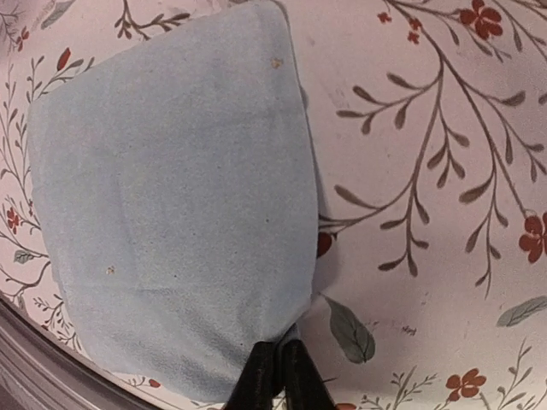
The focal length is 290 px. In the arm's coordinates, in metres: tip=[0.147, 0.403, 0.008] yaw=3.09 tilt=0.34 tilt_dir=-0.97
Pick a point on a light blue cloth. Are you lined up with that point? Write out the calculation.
Light blue cloth: pixel (172, 205)
Where the gripper would land: (278, 352)
Offset right in the picture ≈ -0.035 m
Offset up in the picture ≈ 0.052 m
Picture right, in the arm's axes = (cos(yaw), sin(yaw)) = (cos(3.09), sin(3.09)) = (-0.999, 0.052)
Picture up, in the arm's axes = (-sin(yaw), cos(yaw)) = (-0.052, -0.999)
Move = offset right · picture right + offset up · picture up = -0.035 · (-0.999, 0.052) + 0.052 · (-0.052, -0.999) = (0.032, -0.054) m
Target = tip + move = (0.147, 0.403) + (0.032, -0.054) = (0.179, 0.349) m
Distance to move = √(0.032² + (-0.054)²) = 0.063 m
Lined up (within 0.02 m)? 0.063 ≥ 0.02, so no
